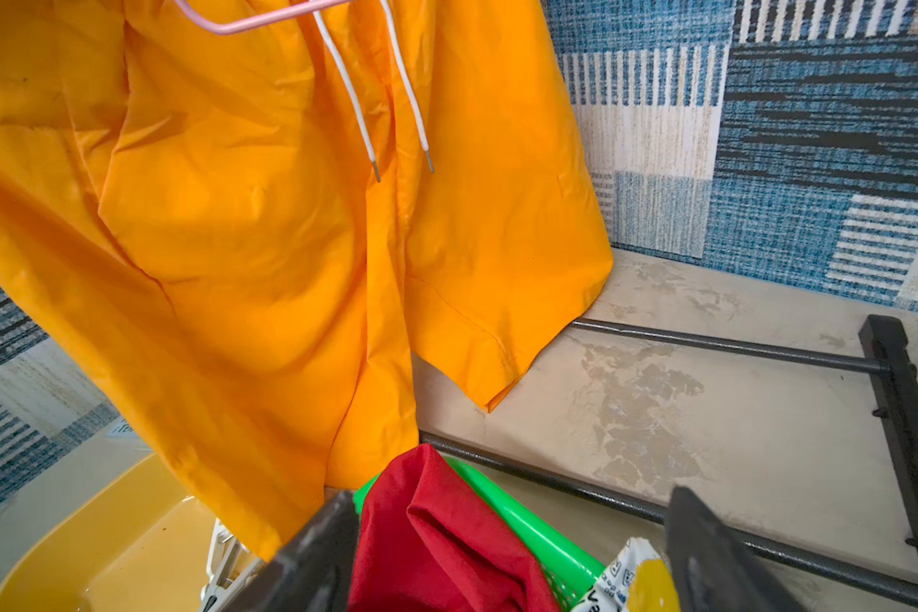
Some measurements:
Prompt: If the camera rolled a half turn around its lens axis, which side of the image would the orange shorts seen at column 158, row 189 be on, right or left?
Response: Right

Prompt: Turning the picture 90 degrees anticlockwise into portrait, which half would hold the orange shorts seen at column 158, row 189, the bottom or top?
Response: Bottom

